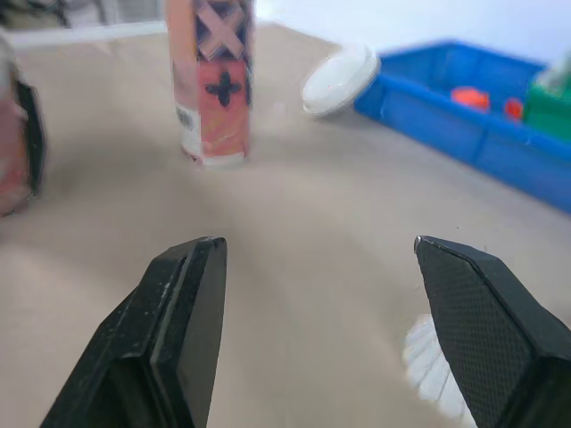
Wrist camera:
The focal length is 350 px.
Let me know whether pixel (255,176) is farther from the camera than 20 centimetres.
yes
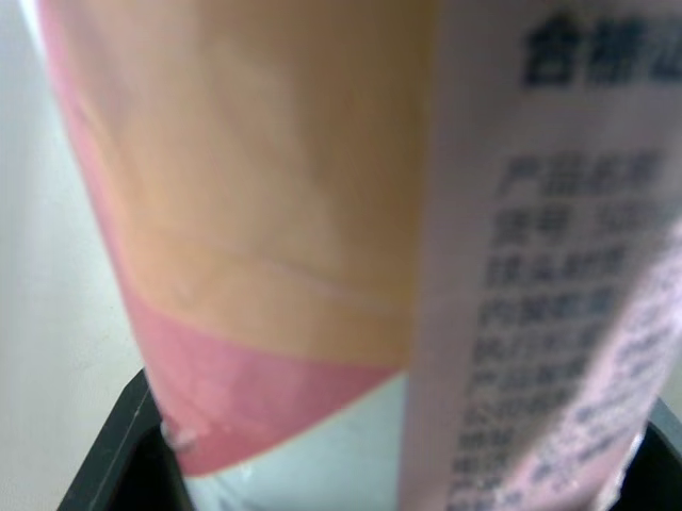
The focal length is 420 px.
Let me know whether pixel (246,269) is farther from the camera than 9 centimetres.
no
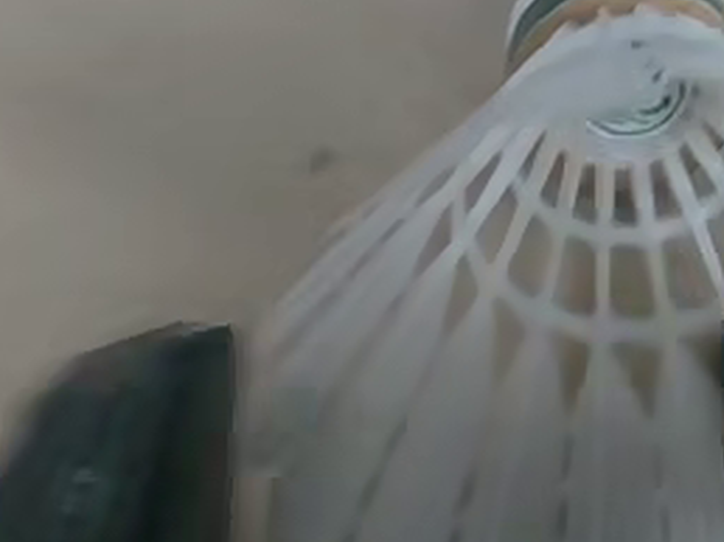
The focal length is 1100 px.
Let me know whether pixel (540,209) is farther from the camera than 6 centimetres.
yes
